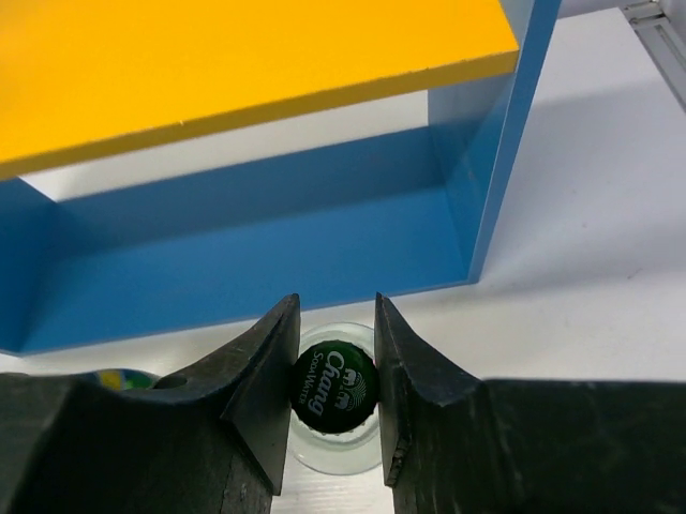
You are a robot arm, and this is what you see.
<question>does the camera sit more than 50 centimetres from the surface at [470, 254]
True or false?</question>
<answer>false</answer>
